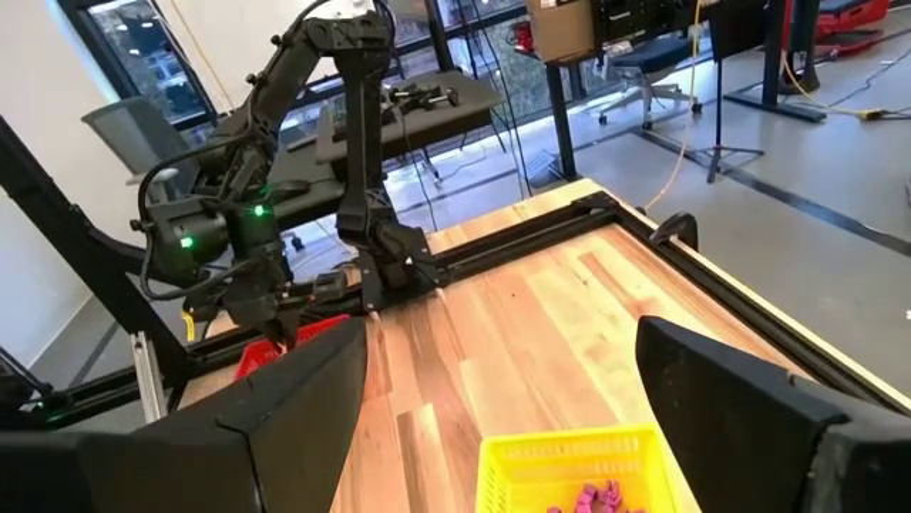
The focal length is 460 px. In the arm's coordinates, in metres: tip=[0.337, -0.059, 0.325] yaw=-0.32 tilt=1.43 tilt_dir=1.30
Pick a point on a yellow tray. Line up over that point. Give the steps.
Yellow tray: at (535, 468)
Going straight down, the gripper lands: below the picture
Error right in the picture: about -0.027 m
Error up in the picture: about 0.184 m
Picture right, in the arm's axes = (cos(yaw), sin(yaw)) = (cos(-0.32), sin(-0.32)) = (0.949, -0.315)
Picture up, in the arm's axes = (-sin(yaw), cos(yaw)) = (0.315, 0.949)
Move = error right * picture right + error up * picture up = -0.027 * (0.949, -0.315) + 0.184 * (0.315, 0.949) = (0.032, 0.183) m
Goal = tip + move = (0.337, -0.059) + (0.032, 0.183) = (0.369, 0.124) m
Length of the move = sqrt(0.032^2 + 0.183^2) = 0.186 m
Lined up before the move (within 0.02 m)? 0.186 >= 0.02, so no
